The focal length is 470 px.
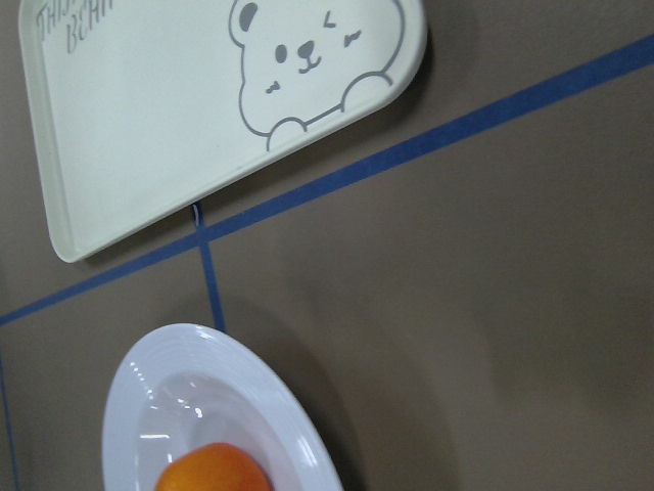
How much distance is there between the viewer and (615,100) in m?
0.18

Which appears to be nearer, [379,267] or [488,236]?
[488,236]

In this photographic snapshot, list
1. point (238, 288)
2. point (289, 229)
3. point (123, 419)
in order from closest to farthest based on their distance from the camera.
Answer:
point (289, 229) → point (238, 288) → point (123, 419)

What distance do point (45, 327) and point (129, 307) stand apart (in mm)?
156

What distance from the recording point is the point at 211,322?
1.047ft

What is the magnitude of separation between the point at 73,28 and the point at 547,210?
0.42m

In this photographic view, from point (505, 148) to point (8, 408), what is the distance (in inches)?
23.41

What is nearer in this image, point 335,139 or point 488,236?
point 488,236

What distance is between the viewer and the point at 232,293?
0.31 meters

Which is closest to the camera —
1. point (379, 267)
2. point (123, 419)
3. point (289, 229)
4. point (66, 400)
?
point (379, 267)

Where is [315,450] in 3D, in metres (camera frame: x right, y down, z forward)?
(-0.006, 0.096, 0.220)

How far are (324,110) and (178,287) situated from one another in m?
0.17

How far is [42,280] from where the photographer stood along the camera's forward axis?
0.47m

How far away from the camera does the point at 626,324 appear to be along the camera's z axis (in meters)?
0.18

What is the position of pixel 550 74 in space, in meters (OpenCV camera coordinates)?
(0.089, -0.068, 0.190)

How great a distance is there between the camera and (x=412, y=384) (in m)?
0.23

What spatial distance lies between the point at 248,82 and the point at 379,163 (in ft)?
0.35

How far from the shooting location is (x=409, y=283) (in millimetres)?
231

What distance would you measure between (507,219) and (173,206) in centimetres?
21.6

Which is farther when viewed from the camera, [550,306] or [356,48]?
[356,48]

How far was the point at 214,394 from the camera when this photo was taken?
29.1 cm

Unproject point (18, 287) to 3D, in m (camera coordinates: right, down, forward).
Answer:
(-0.330, 0.047, 0.502)

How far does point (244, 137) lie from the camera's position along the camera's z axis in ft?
0.96
